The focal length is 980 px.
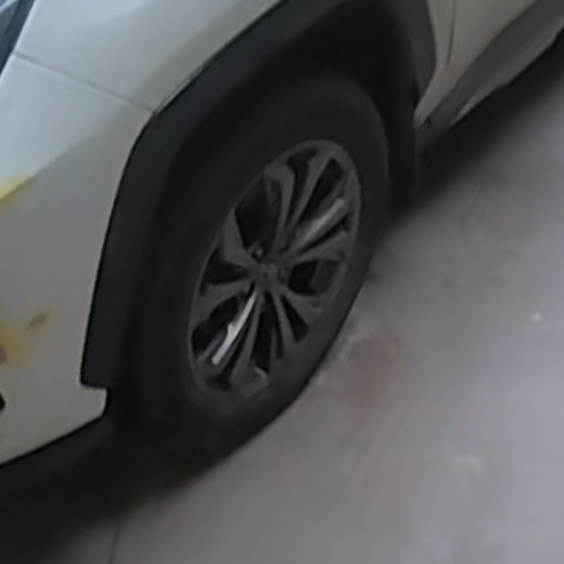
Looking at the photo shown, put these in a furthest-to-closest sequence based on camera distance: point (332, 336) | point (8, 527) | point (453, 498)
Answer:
point (332, 336) → point (453, 498) → point (8, 527)

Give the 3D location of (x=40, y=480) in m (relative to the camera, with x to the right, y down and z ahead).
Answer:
(-0.373, 0.307, 1.459)

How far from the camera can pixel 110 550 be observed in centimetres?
154.1

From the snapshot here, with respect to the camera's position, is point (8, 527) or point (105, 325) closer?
point (105, 325)

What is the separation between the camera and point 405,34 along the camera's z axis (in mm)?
1642

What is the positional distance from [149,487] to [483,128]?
1.00 meters

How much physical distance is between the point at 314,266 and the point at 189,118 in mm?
512

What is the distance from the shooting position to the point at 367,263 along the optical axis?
1.91 m

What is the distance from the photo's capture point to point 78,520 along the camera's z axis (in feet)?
4.95

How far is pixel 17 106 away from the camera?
1.12 metres

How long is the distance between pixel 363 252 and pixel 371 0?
527 millimetres

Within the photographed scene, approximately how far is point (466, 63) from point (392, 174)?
0.769ft

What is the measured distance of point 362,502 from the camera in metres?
1.68

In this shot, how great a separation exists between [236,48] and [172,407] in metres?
0.57

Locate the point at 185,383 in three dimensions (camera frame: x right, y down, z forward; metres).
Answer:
(-0.156, 0.164, 1.555)

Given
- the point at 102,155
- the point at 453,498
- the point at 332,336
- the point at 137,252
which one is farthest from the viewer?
the point at 332,336

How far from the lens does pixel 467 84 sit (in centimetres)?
193.8

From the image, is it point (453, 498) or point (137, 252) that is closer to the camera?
point (137, 252)

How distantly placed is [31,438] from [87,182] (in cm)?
39.8

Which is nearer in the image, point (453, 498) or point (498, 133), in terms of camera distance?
point (453, 498)

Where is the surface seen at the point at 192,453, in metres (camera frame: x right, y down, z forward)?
(-0.150, 0.289, 1.624)

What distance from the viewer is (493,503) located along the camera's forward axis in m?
1.70

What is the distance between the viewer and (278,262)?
164.5cm
